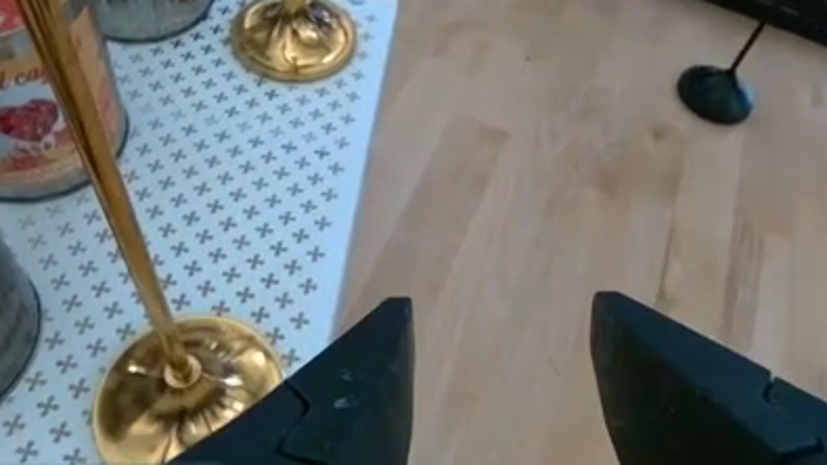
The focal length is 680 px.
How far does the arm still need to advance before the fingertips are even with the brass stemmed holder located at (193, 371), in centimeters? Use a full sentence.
Along the gripper's pointing direction, the brass stemmed holder located at (193, 371) lies ahead of the fingertips by 9.8 cm.
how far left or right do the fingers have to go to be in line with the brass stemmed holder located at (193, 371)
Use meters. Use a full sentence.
In the left-right direction, the brass stemmed holder located at (193, 371) is displaced from the claw by 0.092 m to the left.
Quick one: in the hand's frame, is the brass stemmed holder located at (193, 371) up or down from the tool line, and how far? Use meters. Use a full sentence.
The gripper's vertical error to the brass stemmed holder located at (193, 371), expressed in its own frame, is 0.077 m down.
